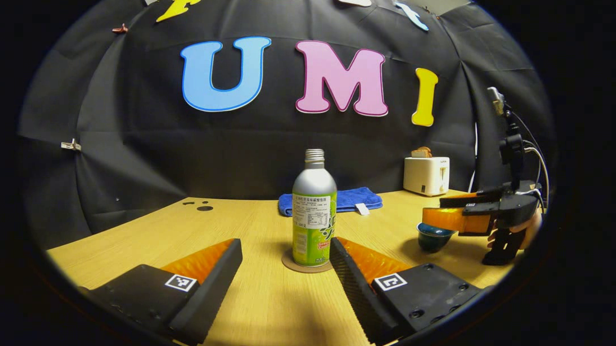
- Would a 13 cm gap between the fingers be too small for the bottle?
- no
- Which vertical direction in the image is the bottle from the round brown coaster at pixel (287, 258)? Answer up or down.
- up
